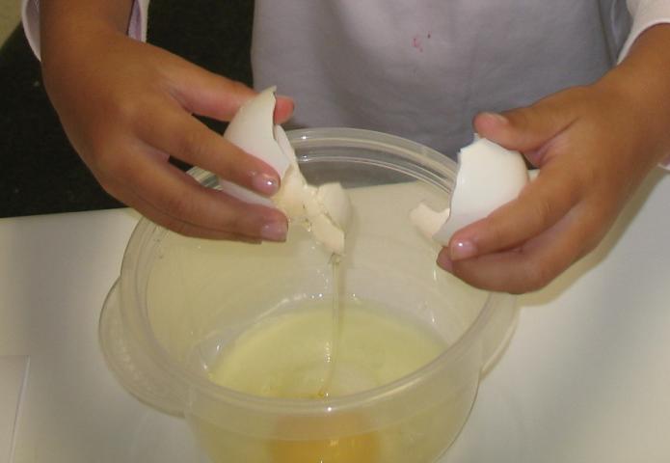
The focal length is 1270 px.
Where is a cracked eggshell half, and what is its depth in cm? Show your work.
Pixel: (294, 185)
Edge pixels: (238, 112), (342, 251)
Apparent size = √((342 - 238)² + (251 - 112)²) = 174 px
Physical size ≈ 6.1 cm
Depth = focal length · physical size / apparent size = 1270 · 6.1 / 174 = 44.5 cm
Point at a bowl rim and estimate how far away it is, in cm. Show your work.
Pixel: (296, 402)
Edge pixels: (140, 339), (504, 295)
Apparent size = √((504 - 140)² + (339 - 295)²) = 367 px
Physical size ≈ 12.8 cm
Depth = focal length · physical size / apparent size = 1270 · 12.8 / 367 = 44.3 cm
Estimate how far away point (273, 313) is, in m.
0.543
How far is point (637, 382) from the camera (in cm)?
49.8
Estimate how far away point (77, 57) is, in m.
0.507
